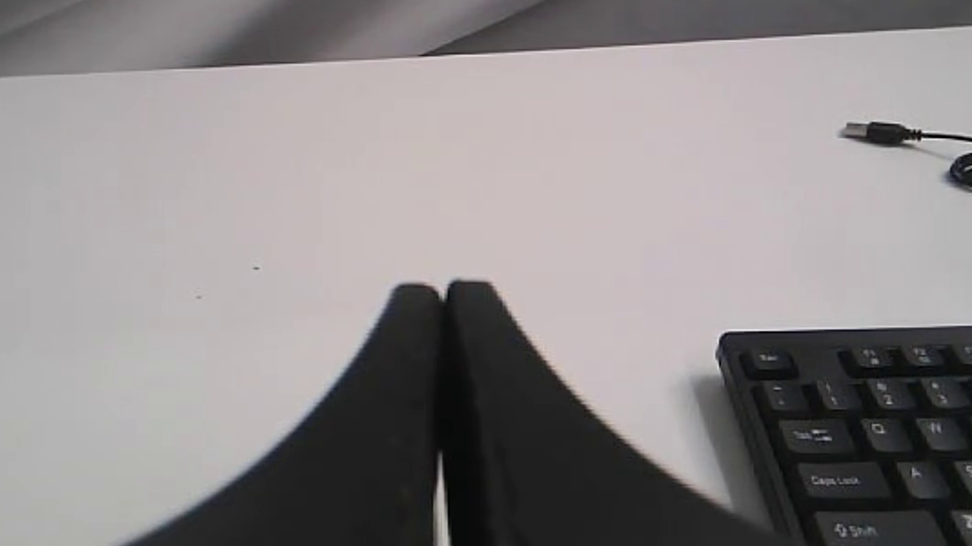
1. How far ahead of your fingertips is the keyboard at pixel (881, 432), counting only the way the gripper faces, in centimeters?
16.4 centimeters along the approach axis.
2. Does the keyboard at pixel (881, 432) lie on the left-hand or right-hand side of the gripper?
The keyboard at pixel (881, 432)? right.
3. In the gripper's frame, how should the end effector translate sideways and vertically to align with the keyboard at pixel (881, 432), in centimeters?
Move 15.6 centimeters right and 13.6 centimeters down.
